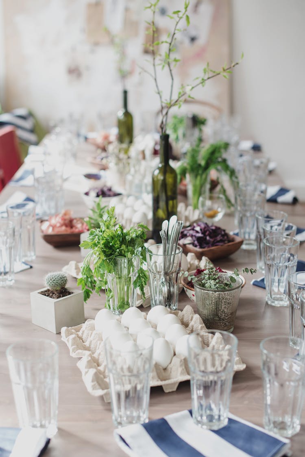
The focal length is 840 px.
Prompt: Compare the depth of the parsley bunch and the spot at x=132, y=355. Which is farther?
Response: parsley bunch

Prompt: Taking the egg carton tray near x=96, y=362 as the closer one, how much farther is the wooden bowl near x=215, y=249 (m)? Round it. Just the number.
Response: 0.5

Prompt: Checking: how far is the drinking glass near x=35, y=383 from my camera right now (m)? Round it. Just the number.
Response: 1.3

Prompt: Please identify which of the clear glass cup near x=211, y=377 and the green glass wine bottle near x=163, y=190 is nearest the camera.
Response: clear glass cup

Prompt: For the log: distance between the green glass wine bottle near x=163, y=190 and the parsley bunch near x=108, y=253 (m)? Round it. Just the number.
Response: 0.5

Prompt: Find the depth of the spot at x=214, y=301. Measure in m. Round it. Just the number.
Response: 1.6

